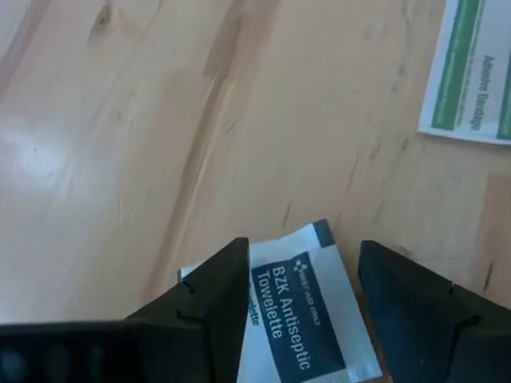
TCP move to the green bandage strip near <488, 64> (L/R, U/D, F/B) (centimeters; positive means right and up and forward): 5, 6, 1
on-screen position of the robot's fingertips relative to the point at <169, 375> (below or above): above
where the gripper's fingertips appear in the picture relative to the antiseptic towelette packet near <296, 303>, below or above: above
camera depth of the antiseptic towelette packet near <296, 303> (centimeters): 10
